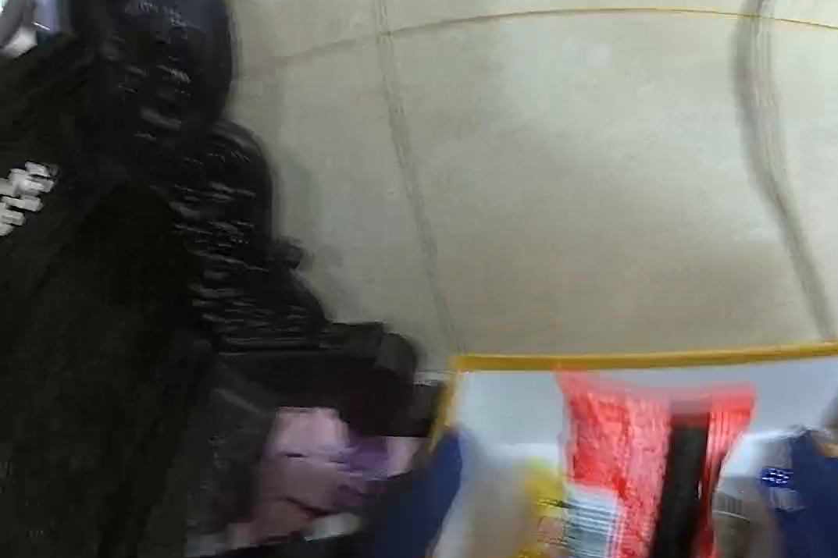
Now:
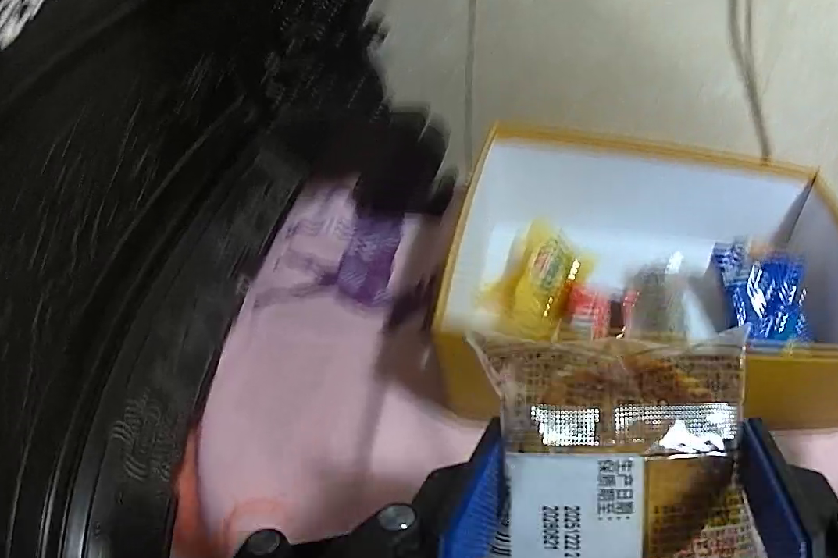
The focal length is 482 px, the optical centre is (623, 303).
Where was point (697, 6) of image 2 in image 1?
[702, 136]
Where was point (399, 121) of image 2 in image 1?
[353, 351]
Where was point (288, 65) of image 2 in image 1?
[213, 298]
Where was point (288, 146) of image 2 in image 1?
[247, 376]
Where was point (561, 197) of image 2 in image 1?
[563, 420]
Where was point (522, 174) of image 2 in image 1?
[511, 404]
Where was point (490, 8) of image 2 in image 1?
[433, 186]
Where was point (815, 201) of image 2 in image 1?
out of view
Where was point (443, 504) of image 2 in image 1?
on the gripper
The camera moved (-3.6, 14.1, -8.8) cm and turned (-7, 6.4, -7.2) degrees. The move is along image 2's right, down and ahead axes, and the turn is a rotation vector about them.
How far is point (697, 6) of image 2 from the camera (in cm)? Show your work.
Same point in image 1: (702, 136)
Lens distortion: too large to triangulate
Depth by eye ≈ 41.3 cm
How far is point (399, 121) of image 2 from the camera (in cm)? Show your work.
Same point in image 1: (353, 351)
Lens distortion: too large to triangulate
Depth by eye ≈ 39.5 cm
